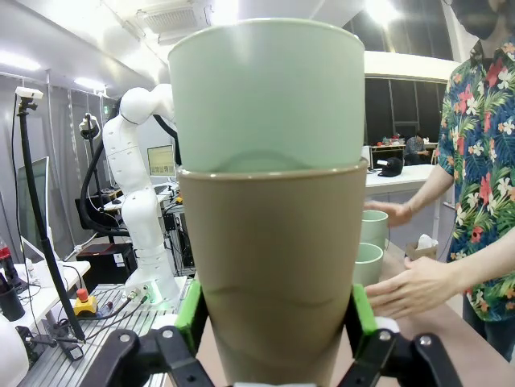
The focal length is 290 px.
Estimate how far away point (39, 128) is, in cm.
295.5
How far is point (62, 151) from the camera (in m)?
3.512
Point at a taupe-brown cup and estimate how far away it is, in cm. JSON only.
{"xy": [274, 237], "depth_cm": 9.0}
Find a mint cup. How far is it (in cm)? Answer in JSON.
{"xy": [269, 90], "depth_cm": 7.7}
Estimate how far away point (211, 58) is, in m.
0.077
